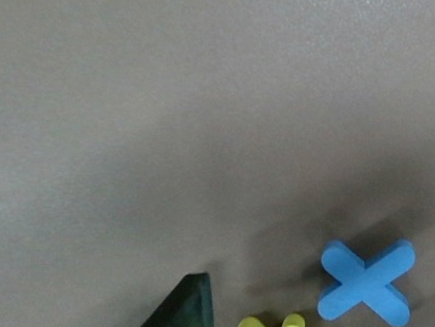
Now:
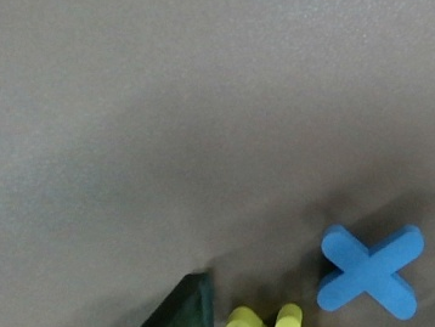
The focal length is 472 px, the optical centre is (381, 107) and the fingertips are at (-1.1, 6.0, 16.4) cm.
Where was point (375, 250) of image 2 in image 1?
[371, 263]
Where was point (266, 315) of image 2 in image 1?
[272, 324]
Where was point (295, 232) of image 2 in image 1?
[297, 247]
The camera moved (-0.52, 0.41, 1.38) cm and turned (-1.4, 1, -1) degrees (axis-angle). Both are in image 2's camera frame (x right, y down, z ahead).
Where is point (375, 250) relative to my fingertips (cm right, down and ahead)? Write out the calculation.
Match in image 1: (371, 263)
Lens distortion: small
Without the rotation = (371, 263) rotated by (1.4, -1, 1) degrees = (360, 250)
Parallax in x = 360 - 375 = -15 px
Pixels from centre = 360 - 381 = -21 px
Depth = (focal length * move right - pixels from centre * move ahead) / parallax = (472 * (-0.52) - (-21) * 1.38) / (-15) = (-245.44 - (-28.98)) / (-15) = -216.46 / (-15) = 14.4 cm
Right of the camera = (x - centre x) * depth / focal length = (375 - 381) * 14.4 / 472 = -0.2 cm
Down from the camera = (y - centre y) * depth / focal length = (250 - 107) * 14.4 / 472 = 4.4 cm
From the fingertips = (right, down, depth) - fingertips = (-0.2, 4.4, 14.4) - (-1.1, 6.0, 16.4) = (0.9, -1.6, -2.0) cm
Between the fingers? maybe
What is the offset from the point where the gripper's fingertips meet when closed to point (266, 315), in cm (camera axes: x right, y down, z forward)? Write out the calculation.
Match in image 1: (272, 324)
Lens distortion: small
Without the rotation = (272, 324) rotated by (1.4, -1, 1) degrees = (261, 309)
Parallax in y = 309 - 315 = -6 px, too small to triangulate
Depth: about 15.1 cm
Right of the camera = (x - centre x) * depth / focal length = (266 - 381) * 15.1 / 472 = -3.7 cm
Down from the camera = (y - centre y) * depth / focal length = (315 - 107) * 15.1 / 472 = 6.7 cm
From the fingertips = (right, down, depth) - fingertips = (-3.7, 6.7, 15.1) - (-1.1, 6.0, 16.4) = (-2.6, 0.7, -1.3) cm
Between the fingers? maybe
